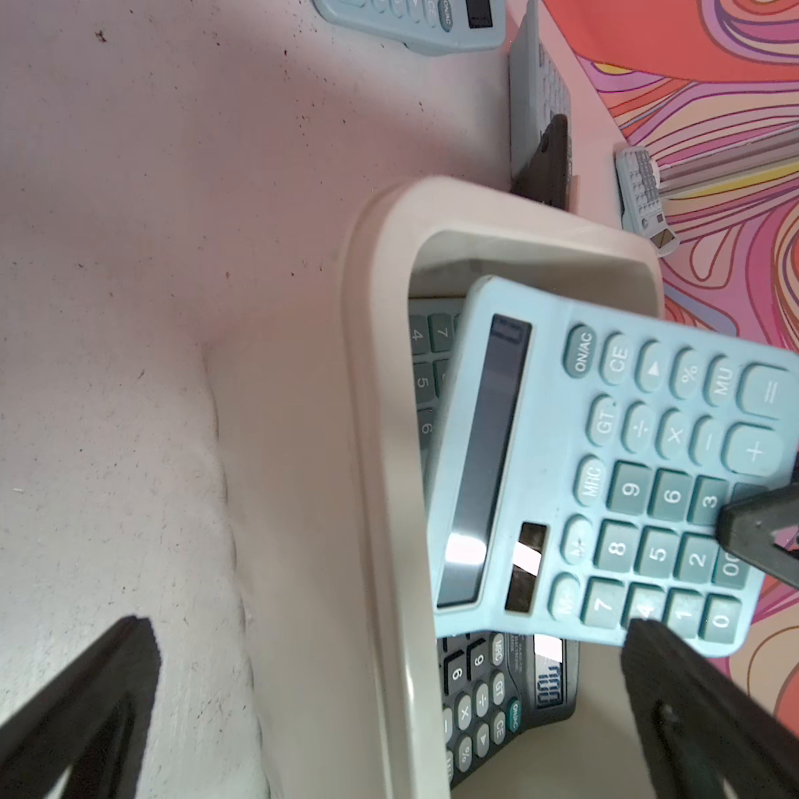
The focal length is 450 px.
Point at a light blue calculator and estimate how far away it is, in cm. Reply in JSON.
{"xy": [612, 420], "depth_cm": 16.6}
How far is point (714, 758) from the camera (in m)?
0.073
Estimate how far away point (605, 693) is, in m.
0.283
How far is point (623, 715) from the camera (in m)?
0.274
